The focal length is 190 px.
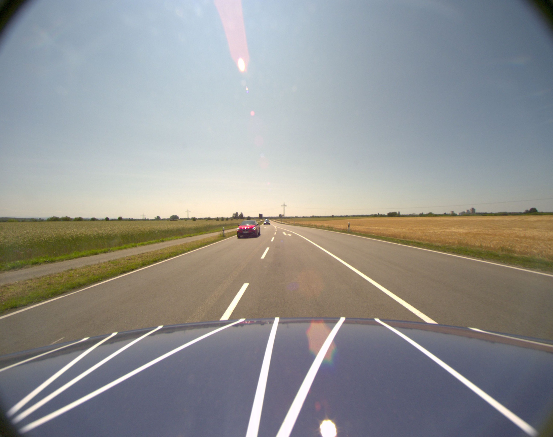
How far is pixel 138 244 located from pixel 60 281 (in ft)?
36.8

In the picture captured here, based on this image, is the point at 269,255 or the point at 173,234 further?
the point at 173,234

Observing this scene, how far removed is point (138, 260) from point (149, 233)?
10.7m

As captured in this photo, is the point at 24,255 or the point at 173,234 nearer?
the point at 24,255

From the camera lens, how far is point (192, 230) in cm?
2613

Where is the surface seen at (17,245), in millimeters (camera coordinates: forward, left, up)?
(9012, 12071, -1172)

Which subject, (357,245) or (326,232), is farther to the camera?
(326,232)

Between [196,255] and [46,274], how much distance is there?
5.22m

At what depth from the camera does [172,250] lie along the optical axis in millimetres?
11466

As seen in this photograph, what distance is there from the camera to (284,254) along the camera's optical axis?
30.8 feet

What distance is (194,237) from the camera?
860 inches

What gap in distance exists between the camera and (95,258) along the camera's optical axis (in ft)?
34.0

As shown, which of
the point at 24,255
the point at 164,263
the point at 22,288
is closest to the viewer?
the point at 22,288

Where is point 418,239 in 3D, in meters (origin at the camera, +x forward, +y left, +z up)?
(19.27, -14.02, -1.90)

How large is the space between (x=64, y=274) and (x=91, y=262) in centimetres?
237

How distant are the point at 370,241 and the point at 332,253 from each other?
4916 millimetres

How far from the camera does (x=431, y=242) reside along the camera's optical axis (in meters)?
17.9

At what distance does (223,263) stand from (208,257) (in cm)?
183

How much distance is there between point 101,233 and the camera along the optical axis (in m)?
13.5

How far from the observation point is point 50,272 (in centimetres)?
759

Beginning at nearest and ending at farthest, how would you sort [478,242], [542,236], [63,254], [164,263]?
[164,263] → [63,254] → [478,242] → [542,236]

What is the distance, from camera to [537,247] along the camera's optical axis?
39.6ft

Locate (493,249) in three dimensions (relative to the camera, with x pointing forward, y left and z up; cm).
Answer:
(1301, -1444, -192)
